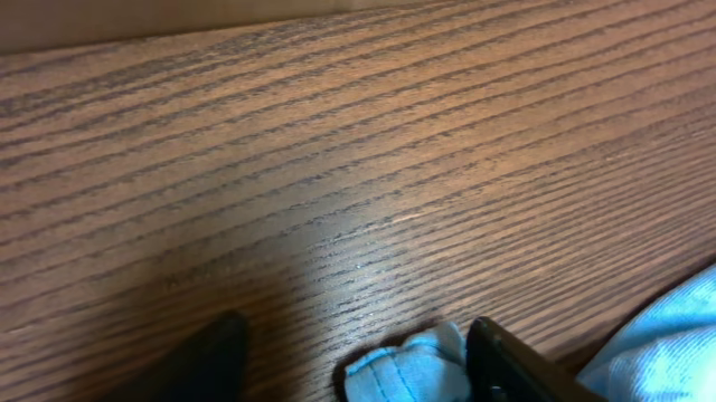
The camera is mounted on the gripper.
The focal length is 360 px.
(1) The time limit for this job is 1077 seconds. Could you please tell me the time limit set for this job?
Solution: 1077 seconds
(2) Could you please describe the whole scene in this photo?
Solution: A brown wooden surface with dark, roughly parallel grain lines fills most of the view. Light blue fabric lies along the bottom and at the lower right, and blurry dark gripper fingers show at the bottom edge. A plain tan or brown surface runs along the top edge.
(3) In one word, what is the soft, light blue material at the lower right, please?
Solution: Fabric
(4) Let me know the depth of the spot at <74, 65>.
Solution: The camera is separated from the spot at <74, 65> by 12 cm.
(5) quick q: the point seen at <408, 369> under 7 cm from the cam?
Solution: No
